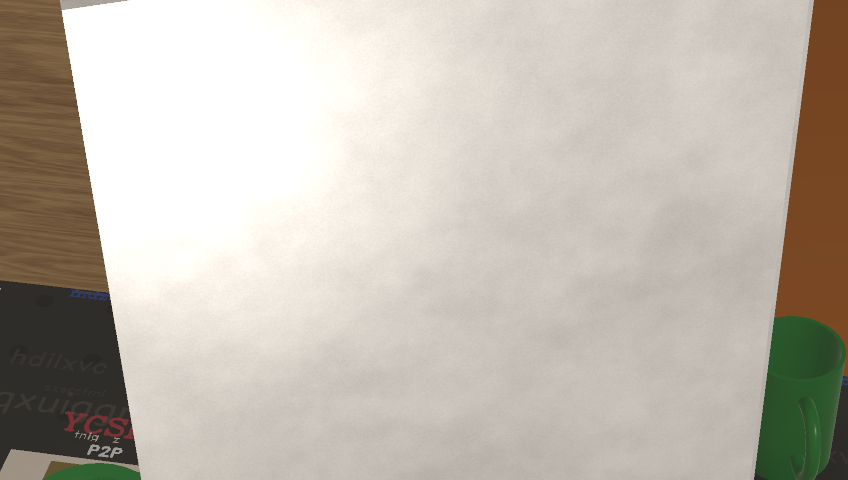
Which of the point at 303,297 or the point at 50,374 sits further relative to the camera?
the point at 50,374

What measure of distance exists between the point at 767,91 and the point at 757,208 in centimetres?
6.2

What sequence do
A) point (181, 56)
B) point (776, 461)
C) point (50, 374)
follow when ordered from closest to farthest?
point (181, 56)
point (776, 461)
point (50, 374)

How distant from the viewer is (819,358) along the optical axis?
52.94 inches

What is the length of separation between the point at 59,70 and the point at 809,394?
143.3 cm

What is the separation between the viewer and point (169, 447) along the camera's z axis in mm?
842

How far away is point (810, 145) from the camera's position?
3.150 m

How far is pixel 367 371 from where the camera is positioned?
841 mm

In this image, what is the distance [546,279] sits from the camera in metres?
0.832

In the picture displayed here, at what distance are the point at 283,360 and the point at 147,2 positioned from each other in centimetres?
19.1

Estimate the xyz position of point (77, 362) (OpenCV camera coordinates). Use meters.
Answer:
(-0.262, 0.093, 1.459)

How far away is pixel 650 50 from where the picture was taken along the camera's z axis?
0.767 meters

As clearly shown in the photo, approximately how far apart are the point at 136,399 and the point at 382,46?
0.643 feet

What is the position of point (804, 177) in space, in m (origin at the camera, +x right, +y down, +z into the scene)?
(0.609, -0.100, 3.086)

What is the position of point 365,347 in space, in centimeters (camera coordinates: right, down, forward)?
(-2.5, 4.6, 83.2)

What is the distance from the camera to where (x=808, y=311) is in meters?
2.841

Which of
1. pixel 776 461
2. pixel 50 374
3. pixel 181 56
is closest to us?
pixel 181 56

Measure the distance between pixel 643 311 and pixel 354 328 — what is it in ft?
0.433

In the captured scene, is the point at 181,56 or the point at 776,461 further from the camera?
the point at 776,461

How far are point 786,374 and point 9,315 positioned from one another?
0.596 meters

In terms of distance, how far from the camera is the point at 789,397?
51.02 inches

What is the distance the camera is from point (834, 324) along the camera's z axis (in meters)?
2.818
